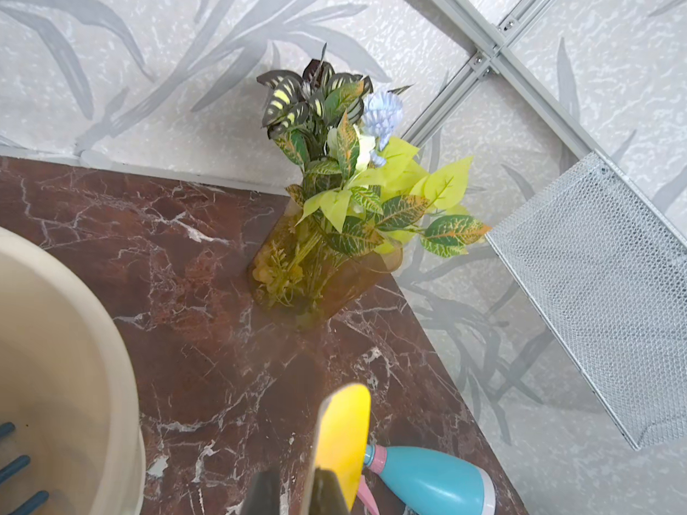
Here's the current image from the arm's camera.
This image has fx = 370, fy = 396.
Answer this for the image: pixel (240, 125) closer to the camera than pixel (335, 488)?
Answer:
No.
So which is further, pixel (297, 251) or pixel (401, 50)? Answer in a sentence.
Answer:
Pixel (401, 50) is the more distant one.
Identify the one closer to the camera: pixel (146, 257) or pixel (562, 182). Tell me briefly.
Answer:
Should be pixel (146, 257).
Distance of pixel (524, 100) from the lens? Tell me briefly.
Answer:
Roughly 73 cm.
